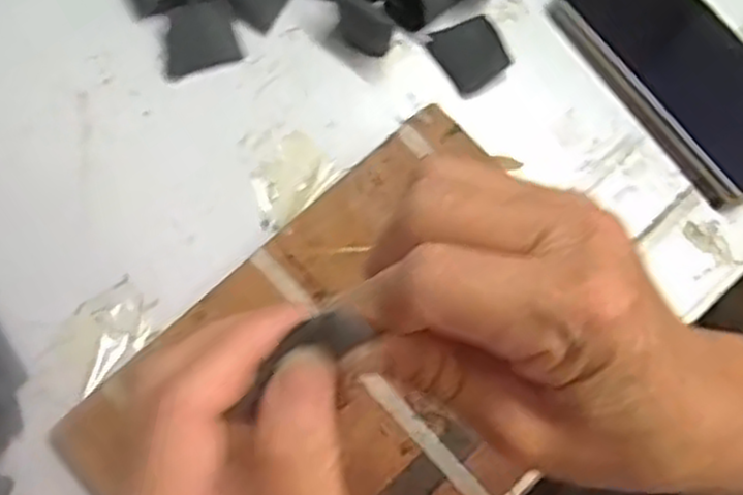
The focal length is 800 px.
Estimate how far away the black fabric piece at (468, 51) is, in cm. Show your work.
Edges: (435, 31), (480, 91)
Physical size ≈ 4.4 cm
Size in the image = √((480 - 435)² + (91 - 31)²) = 75 px
Distance from the camera = focal length × physical size / size in the image = 800 × 4.4 / 75 = 46.9 cm
